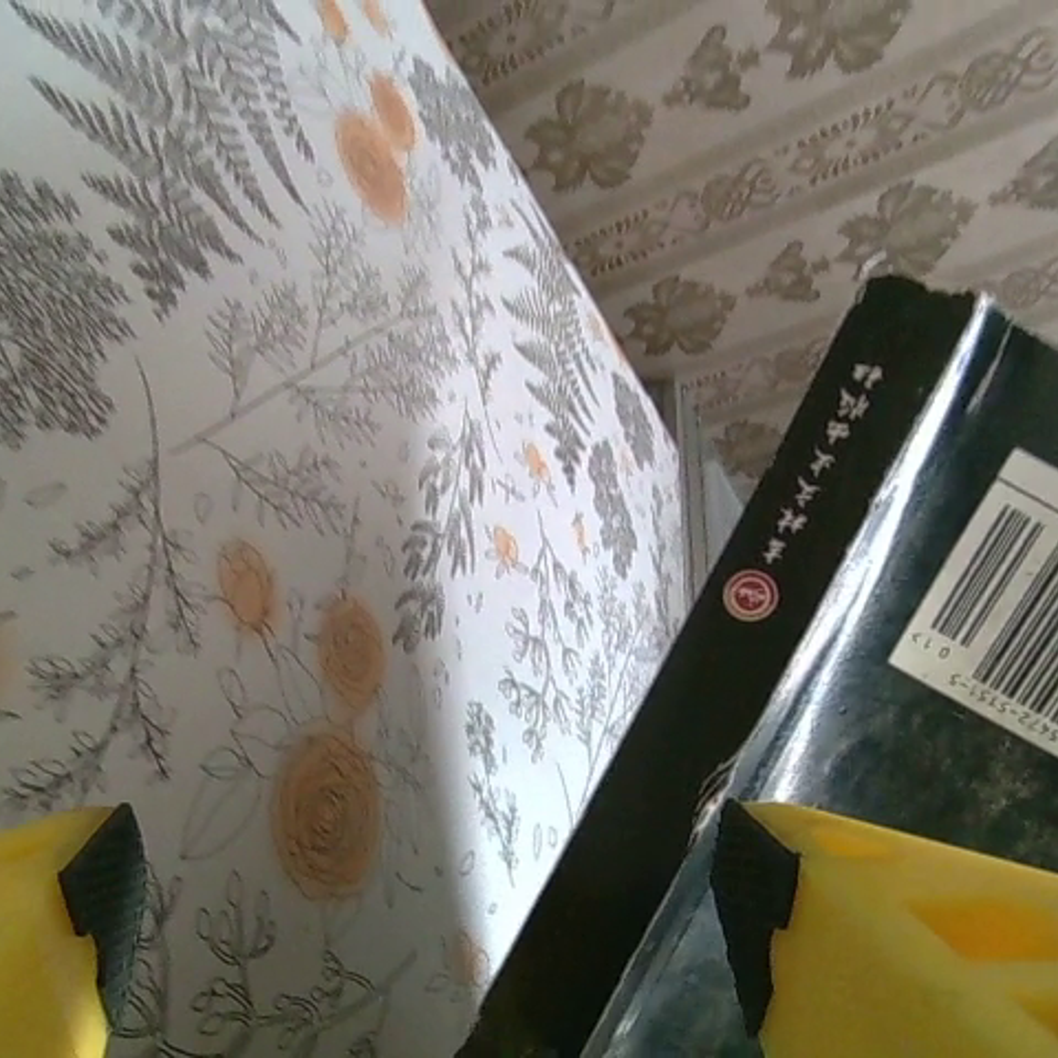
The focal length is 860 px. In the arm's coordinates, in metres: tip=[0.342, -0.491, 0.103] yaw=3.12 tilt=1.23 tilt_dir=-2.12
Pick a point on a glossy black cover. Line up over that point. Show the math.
Glossy black cover: at (737, 662)
Where the gripper would land: (17, 894)
Offset right in the image ~ 0.013 m
Offset up in the image ~ 0.017 m
Image right, in the arm's axes = (cos(yaw), sin(yaw)) = (cos(3.12), sin(3.12)) = (-1.000, 0.022)
Image up, in the arm's axes = (-sin(yaw), cos(yaw)) = (-0.022, -1.000)
Move = offset right * image right + offset up * image up = 0.013 * (-1.000, 0.022) + 0.017 * (-0.022, -1.000) = (-0.013, -0.017) m
Target = tip + move = (0.342, -0.491) + (-0.013, -0.017) = (0.329, -0.508) m
Length of the move = sqrt((-0.013)**2 + (-0.017)**2) = 0.021 m
Lined up before the move (within 0.02 m)? 0.021 >= 0.02, so no
